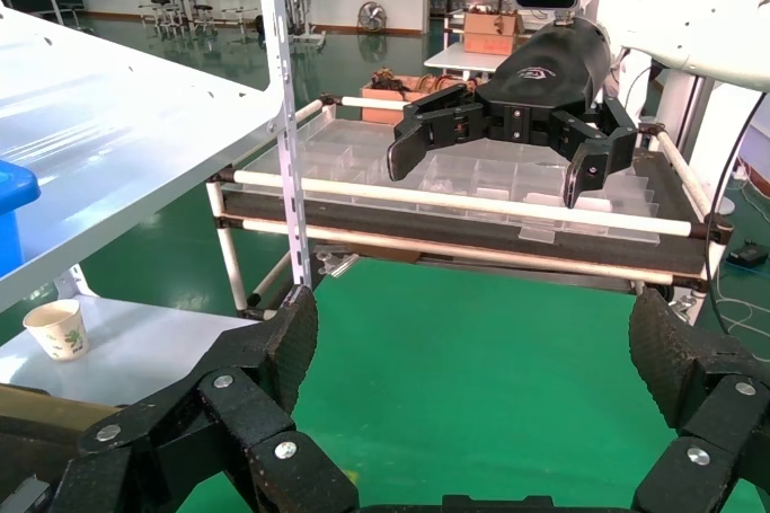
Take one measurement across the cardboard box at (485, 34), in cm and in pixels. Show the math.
Actual size ≈ 38.3 cm
Edges: (465, 34), (518, 34)
Apparent size = 518 − 465 = 53 px
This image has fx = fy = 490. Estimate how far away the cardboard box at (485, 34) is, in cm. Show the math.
Distance from the camera = focal length × actual size ÷ apparent size = 490 × 38.3 ÷ 53 = 354.1 cm
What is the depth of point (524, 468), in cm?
54.1
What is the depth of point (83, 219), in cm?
39.8
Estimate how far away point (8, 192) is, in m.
0.306
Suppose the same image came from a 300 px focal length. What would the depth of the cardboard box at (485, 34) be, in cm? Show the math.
Distance from the camera = focal length × actual size ÷ apparent size = 300 × 38.3 ÷ 53 = 216.8 cm
